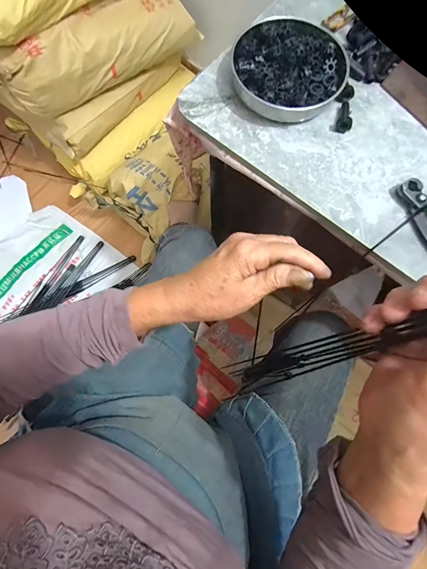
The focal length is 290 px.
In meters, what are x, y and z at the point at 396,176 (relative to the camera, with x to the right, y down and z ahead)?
(0.219, -0.129, 0.349)

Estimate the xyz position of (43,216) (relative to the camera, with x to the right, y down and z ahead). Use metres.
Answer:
(-0.671, -0.267, 1.150)

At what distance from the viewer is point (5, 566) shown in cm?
15.2

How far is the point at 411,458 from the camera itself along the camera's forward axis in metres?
0.17

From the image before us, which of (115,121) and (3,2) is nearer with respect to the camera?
(3,2)

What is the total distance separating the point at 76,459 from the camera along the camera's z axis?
233mm

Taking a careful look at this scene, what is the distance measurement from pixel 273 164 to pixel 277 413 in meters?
0.35

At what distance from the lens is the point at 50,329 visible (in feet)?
0.90

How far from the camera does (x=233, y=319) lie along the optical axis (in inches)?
42.11

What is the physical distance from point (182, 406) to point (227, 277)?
9.87 inches

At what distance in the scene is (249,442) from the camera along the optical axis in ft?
1.39

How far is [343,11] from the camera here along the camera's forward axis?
408 millimetres

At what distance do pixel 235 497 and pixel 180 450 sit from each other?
3.20 inches

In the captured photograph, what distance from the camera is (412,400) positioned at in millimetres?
167

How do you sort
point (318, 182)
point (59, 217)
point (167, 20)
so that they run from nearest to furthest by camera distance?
point (318, 182) → point (167, 20) → point (59, 217)

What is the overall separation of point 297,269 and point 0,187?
4.846ft

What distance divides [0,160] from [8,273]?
1.749 feet

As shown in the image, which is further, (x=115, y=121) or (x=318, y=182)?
(x=115, y=121)

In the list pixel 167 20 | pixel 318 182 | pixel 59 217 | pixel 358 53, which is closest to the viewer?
pixel 318 182

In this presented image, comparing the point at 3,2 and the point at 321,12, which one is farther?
the point at 3,2

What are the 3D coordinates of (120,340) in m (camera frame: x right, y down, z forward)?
(-0.086, 0.052, 0.269)

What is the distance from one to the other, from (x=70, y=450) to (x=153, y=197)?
2.699 ft

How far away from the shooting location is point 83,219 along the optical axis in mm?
1226
